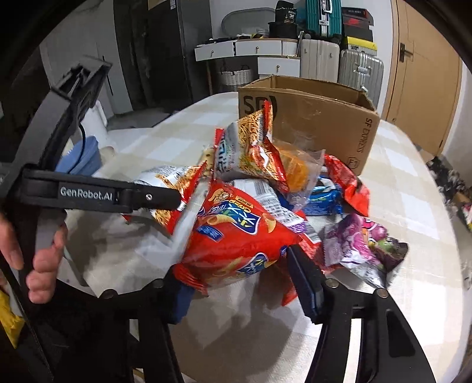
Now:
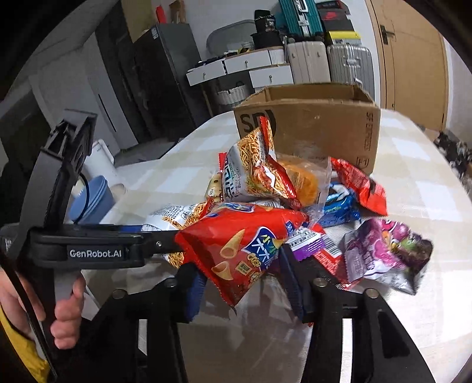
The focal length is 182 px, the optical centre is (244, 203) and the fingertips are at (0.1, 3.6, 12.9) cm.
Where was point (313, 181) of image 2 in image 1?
[304, 169]
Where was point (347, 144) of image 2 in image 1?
[341, 143]
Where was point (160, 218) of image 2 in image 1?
[152, 175]
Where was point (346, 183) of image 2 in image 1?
[334, 179]
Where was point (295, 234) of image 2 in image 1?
[280, 215]
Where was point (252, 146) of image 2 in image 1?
[251, 126]
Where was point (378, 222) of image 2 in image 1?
[359, 218]
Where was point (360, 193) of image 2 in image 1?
[346, 189]
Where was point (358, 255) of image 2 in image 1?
[337, 243]
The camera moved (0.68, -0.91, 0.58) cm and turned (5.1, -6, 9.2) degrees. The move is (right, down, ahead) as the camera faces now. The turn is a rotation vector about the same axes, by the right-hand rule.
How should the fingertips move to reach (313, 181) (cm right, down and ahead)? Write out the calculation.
In image 1: (304, 169)
Lens distortion: small
Without the rotation = (304, 169) rotated by (-5.1, 6, -9.2) degrees = (320, 174)
Parallax in x = 320 − 313 = 7 px, too small to triangulate
Depth ≈ 16.1 cm
Right of the camera ≈ 6.5 cm
Down from the camera ≈ -2.1 cm
From the fingertips = (right, down, depth) − fingertips = (6.5, -2.1, 16.1) − (0.1, 3.6, 12.9) = (6.4, -5.7, 3.2) cm
If I closed now, would that point be between the fingertips? no
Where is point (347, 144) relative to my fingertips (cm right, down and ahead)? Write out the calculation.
In image 1: (341, 143)
Lens distortion: too large to triangulate
Depth ≈ 20.6 cm
Right of the camera ≈ 13.9 cm
Down from the camera ≈ -8.0 cm
From the fingertips = (right, down, depth) − fingertips = (13.9, -8.0, 20.6) − (0.1, 3.6, 12.9) = (13.8, -11.6, 7.7) cm
If I closed now, would that point be between the fingertips? no
